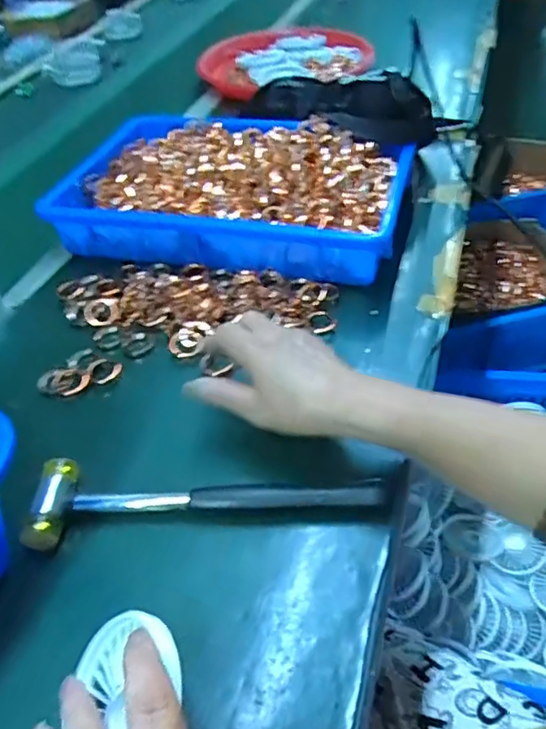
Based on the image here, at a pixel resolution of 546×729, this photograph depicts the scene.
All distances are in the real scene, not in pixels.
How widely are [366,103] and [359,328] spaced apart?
297mm

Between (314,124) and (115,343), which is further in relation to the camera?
(314,124)

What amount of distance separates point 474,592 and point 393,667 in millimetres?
336

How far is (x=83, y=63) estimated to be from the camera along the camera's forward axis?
988 millimetres

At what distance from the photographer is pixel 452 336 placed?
3.747ft

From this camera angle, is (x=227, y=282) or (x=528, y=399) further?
(x=528, y=399)

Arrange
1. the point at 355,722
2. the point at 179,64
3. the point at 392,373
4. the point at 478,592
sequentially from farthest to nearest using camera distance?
the point at 179,64 → the point at 478,592 → the point at 392,373 → the point at 355,722

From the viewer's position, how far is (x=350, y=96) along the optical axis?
0.670m

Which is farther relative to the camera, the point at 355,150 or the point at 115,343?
the point at 355,150

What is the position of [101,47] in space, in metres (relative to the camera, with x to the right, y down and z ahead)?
(-0.309, -0.573, 1.033)

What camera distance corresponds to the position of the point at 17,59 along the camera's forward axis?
1077mm

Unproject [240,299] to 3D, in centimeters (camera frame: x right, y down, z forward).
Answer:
(-3.0, -5.9, 52.6)

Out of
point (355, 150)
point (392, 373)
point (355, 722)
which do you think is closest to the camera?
point (355, 722)

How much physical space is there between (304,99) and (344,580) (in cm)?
58.7

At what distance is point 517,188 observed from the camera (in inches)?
60.83

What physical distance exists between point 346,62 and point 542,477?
775 millimetres

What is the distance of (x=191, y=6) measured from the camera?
1.301m

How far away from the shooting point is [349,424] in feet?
1.193

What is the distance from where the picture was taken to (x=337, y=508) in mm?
376

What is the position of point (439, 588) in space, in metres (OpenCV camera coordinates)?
(0.223, 0.300, 0.768)

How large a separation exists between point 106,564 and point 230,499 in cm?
9.1

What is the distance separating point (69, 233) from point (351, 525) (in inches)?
16.10

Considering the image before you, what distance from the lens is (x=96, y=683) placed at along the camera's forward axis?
273 millimetres
